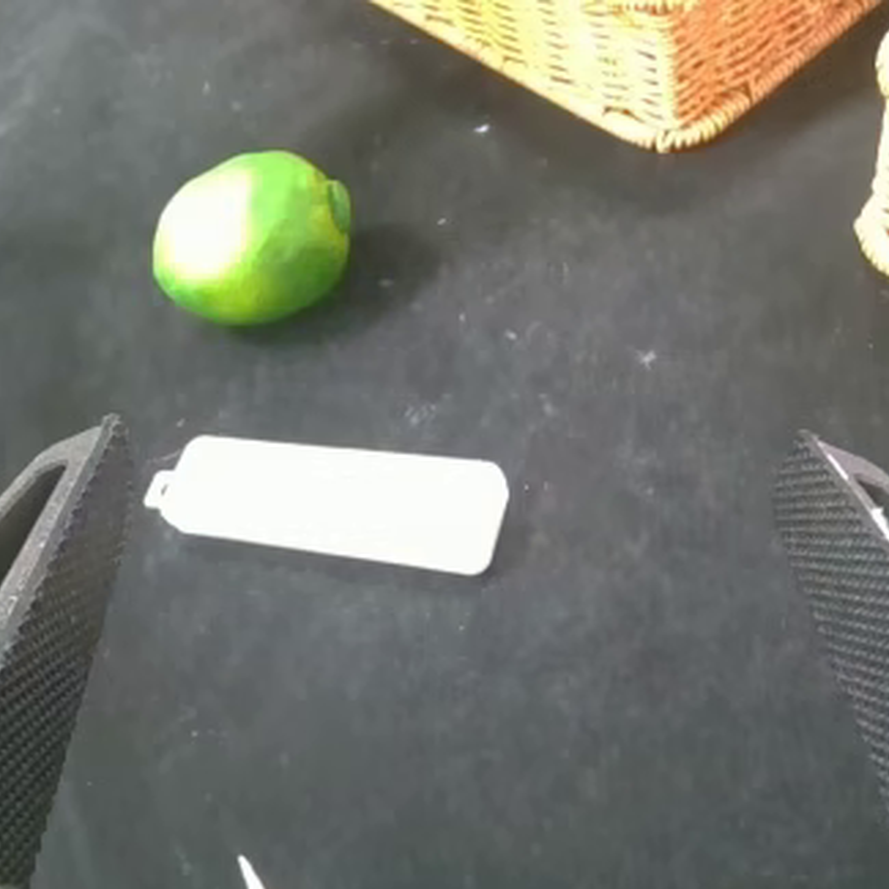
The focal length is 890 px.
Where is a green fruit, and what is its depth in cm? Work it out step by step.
Position in the image: (250, 247)
Edge pixels: (157, 237), (348, 237)
Apparent span = 348 - 157 = 191 px
True span ≈ 7.5 cm
Depth = focal length · true span / apparent span = 890 · 7.5 / 191 = 34.9 cm
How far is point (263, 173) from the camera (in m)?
0.336
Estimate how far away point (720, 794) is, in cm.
23.1
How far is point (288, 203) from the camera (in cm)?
33.3
